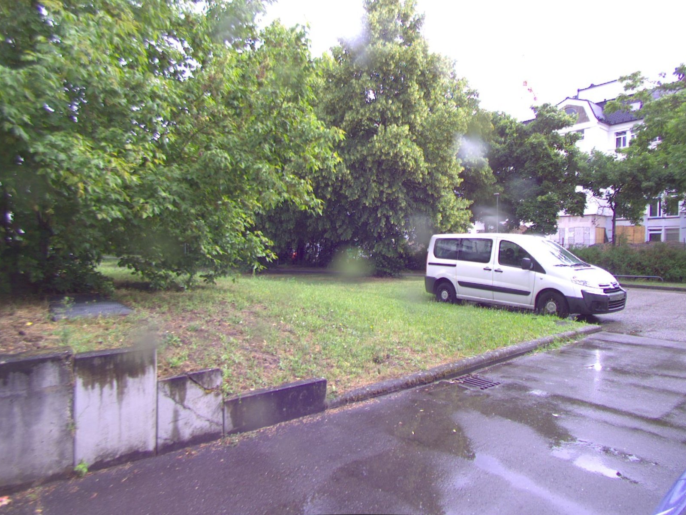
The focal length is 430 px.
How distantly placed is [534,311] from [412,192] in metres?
10.9

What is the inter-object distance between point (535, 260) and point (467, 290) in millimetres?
1987

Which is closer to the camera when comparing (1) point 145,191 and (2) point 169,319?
(2) point 169,319

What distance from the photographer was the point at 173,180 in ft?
18.8

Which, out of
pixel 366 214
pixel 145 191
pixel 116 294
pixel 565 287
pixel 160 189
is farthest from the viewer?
pixel 366 214

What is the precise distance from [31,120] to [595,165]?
24677 mm

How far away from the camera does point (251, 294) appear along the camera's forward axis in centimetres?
739

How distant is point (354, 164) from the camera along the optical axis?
61.3 feet

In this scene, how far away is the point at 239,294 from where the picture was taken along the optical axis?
718 cm

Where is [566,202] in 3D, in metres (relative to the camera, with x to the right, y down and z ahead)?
(12.51, -2.93, 23.23)

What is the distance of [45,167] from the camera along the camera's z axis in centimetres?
433

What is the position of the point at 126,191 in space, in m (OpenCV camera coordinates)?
(-3.02, -0.89, 6.08)

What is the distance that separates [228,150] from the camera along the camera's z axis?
5462 mm

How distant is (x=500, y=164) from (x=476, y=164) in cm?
387

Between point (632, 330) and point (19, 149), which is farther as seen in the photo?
point (632, 330)

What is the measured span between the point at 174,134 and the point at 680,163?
23.4m

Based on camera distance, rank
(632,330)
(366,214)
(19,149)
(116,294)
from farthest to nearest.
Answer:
1. (366,214)
2. (632,330)
3. (116,294)
4. (19,149)

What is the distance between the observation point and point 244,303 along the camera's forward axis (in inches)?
250

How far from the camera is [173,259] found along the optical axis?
7073mm

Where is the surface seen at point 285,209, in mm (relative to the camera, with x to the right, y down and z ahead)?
(-2896, -2377, 21898)

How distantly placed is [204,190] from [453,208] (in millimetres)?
13683

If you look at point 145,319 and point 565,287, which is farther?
point 565,287

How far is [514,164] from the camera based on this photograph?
26443mm
